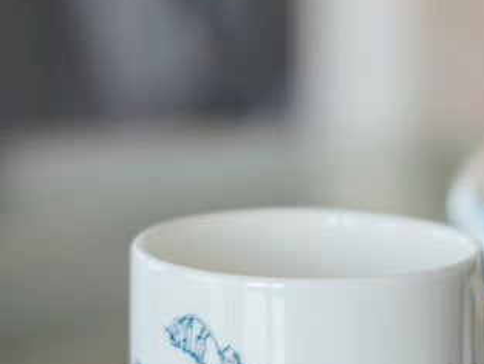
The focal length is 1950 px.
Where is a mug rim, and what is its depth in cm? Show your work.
Location: (310, 212)
Opposite edges: (133, 243), (480, 247)
Size in the image = sqrt((480 - 133)^2 + (247 - 243)^2) = 347 px
Real size: about 8.0 cm
Distance = focal length * real size / size in the image = 1950 * 8.0 / 347 = 45.0 cm
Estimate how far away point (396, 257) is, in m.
0.469
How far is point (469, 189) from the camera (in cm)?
53.8
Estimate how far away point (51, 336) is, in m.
0.660
